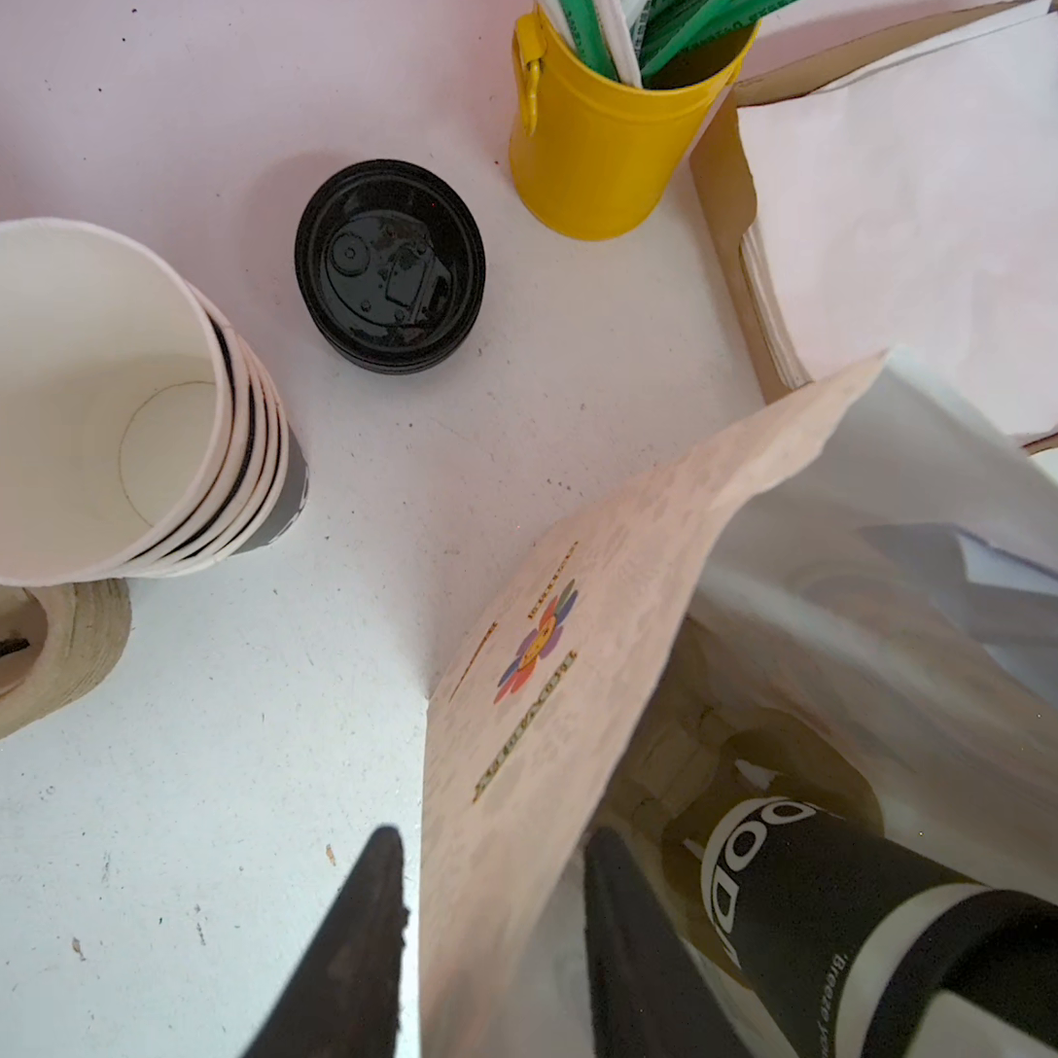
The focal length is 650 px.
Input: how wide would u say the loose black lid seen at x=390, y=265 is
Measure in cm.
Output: ~9.1 cm
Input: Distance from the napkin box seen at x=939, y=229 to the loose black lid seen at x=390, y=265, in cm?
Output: ~29.1 cm
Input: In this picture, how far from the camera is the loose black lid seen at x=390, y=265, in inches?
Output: ~12.9 in
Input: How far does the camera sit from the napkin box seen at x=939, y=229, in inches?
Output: ~13.7 in
